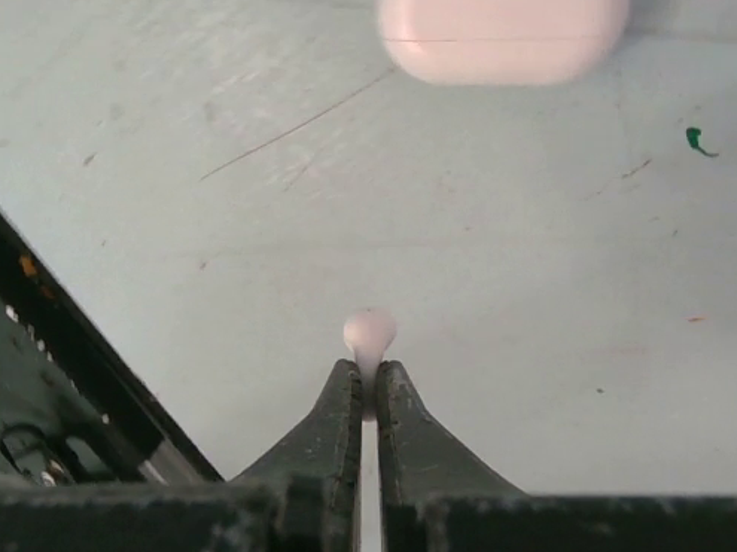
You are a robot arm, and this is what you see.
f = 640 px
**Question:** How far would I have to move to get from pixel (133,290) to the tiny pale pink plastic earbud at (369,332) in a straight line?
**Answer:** 16.8 cm

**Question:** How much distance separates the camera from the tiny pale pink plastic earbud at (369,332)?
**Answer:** 14.5 cm

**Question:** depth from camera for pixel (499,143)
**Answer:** 20.9 cm

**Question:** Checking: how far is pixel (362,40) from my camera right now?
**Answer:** 20.5 cm

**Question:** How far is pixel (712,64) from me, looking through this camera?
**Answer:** 18.3 cm

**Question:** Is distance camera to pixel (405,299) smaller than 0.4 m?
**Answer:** yes

